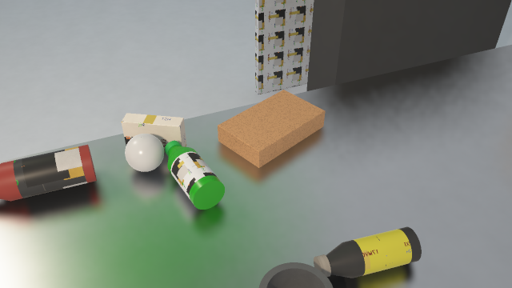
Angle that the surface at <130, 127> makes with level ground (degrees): 90°
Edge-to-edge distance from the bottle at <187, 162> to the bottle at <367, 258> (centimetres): 18.9 cm
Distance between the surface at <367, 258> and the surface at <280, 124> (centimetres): 33.2 cm
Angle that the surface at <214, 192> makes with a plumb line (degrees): 0°
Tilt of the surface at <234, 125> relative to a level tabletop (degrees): 0°
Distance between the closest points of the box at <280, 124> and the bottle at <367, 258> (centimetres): 22.9 cm
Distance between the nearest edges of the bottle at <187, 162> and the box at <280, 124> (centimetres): 7.6 cm
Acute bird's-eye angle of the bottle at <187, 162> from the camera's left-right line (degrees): 58°
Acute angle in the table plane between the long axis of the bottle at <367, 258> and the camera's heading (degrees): 73°
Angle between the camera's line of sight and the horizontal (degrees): 38°
